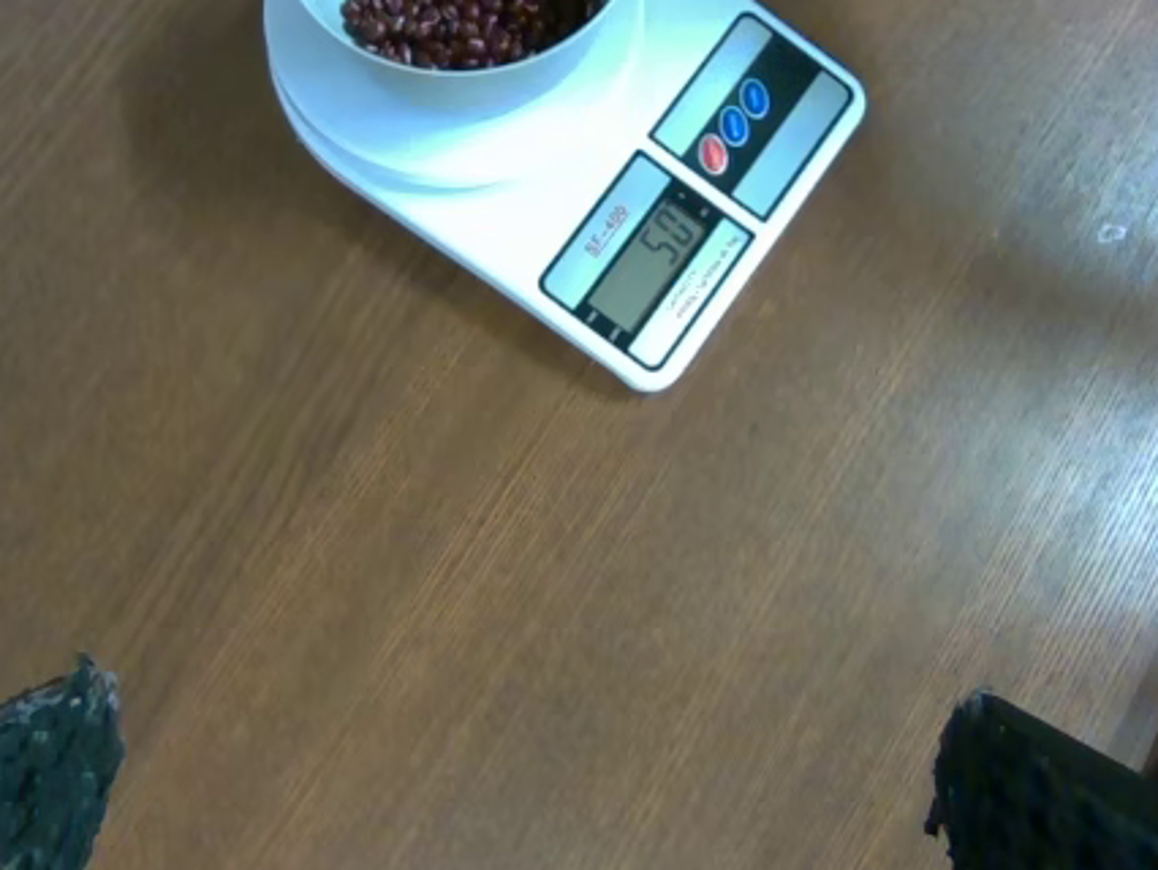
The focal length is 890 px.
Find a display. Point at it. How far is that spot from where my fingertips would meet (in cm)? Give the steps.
Where the fingertips would meet: at (534, 735), depth ≈ 9.5 cm
Display: at (659, 254), depth ≈ 33.1 cm
Ahead = object depth - fingertip depth = 33.1 - 9.5 = 23.6 cm
Right of the fingertips ≈ 4.4 cm
Down from the fingertips ≈ -9.7 cm
Distance = sqrt(ahead^2 + right^2 + down^2) = sqrt(23.6^2 + 4.4^2 + (-9.7)^2) = 25.9 cm
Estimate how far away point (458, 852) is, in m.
0.308
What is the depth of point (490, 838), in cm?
30.9
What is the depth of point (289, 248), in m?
0.352
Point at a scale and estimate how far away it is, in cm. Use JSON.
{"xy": [610, 194], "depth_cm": 33.1}
